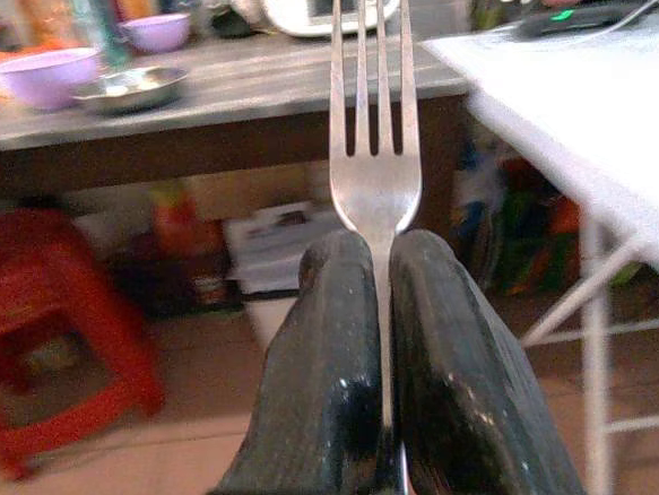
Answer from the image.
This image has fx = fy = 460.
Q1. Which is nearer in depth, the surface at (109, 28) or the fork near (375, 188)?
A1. the fork near (375, 188)

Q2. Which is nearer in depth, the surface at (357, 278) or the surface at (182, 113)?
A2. the surface at (357, 278)

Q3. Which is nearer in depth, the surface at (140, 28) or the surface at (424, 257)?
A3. the surface at (424, 257)

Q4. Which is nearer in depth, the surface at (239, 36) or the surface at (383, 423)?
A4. the surface at (383, 423)

